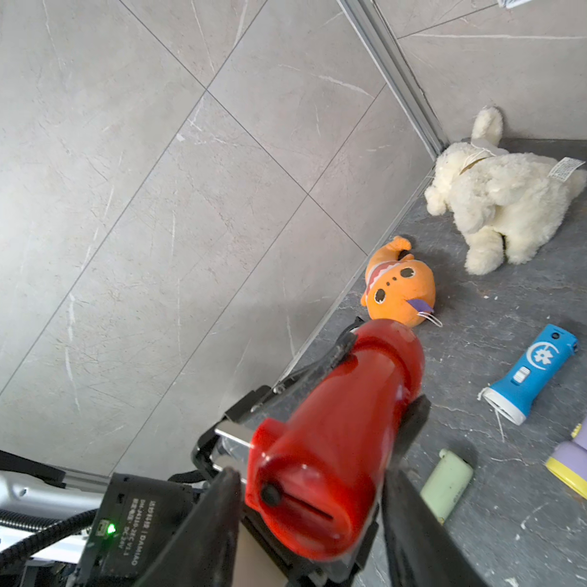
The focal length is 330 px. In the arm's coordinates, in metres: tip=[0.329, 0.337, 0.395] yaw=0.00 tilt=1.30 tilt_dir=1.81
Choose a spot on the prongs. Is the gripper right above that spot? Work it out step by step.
Prongs: at (234, 434)
Going straight down, the gripper lands at: (317, 481)
Error right in the image ~ -0.059 m
Error up in the image ~ 0.030 m
Image right, in the arm's axes = (cos(yaw), sin(yaw)) = (cos(0.00), sin(0.00)) = (1.000, 0.000)
Image up, in the arm's axes = (-sin(yaw), cos(yaw)) = (0.000, 1.000)
Move = error right * image right + error up * image up = -0.059 * (1.000, 0.000) + 0.030 * (0.000, 1.000) = (-0.059, 0.030) m
Goal = tip + move = (0.329, 0.337) + (-0.059, 0.030) = (0.270, 0.367) m
Length of the move = sqrt((-0.059)**2 + 0.030**2) = 0.066 m
Lined up (within 0.02 m)? 0.066 >= 0.02, so no
